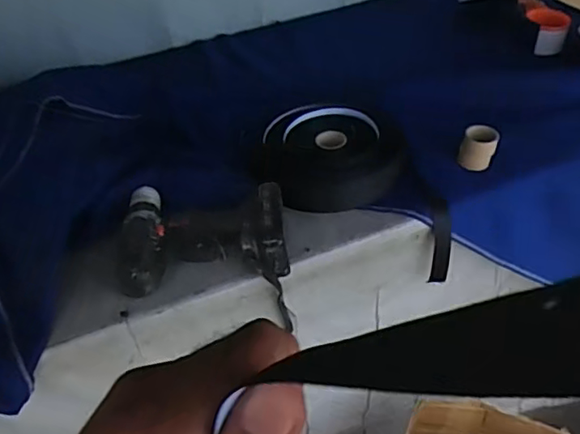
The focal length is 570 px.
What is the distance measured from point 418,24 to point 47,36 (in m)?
0.763

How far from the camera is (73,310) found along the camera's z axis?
27.12 inches

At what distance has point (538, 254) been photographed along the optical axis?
901 mm

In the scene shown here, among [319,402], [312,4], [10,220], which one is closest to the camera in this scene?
[10,220]

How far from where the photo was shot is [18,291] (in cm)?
68.1

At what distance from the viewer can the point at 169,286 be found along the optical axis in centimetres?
71.1

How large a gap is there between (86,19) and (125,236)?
653 millimetres

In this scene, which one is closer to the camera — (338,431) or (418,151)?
(418,151)

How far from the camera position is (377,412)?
1087 millimetres

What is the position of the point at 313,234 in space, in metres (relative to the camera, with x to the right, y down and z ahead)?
(0.031, 0.023, 0.749)

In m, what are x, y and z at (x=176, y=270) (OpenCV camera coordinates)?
(-0.141, 0.067, 0.713)

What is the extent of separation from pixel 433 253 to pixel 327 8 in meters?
0.727

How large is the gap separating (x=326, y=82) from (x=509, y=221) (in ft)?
1.464

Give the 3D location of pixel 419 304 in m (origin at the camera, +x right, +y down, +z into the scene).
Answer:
(0.200, 0.135, 0.886)

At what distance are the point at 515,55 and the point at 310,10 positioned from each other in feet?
1.531

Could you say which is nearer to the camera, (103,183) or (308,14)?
(103,183)

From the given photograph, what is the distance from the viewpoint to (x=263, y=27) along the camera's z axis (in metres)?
1.278

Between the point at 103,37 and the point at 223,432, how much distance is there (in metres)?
1.169

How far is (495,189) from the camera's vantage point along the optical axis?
2.816 ft

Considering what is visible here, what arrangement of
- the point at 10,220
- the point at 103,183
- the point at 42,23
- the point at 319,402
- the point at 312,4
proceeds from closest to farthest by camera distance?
1. the point at 10,220
2. the point at 103,183
3. the point at 319,402
4. the point at 42,23
5. the point at 312,4

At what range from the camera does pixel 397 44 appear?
118.1 cm

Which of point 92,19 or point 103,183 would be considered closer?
point 103,183

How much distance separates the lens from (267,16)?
4.147ft
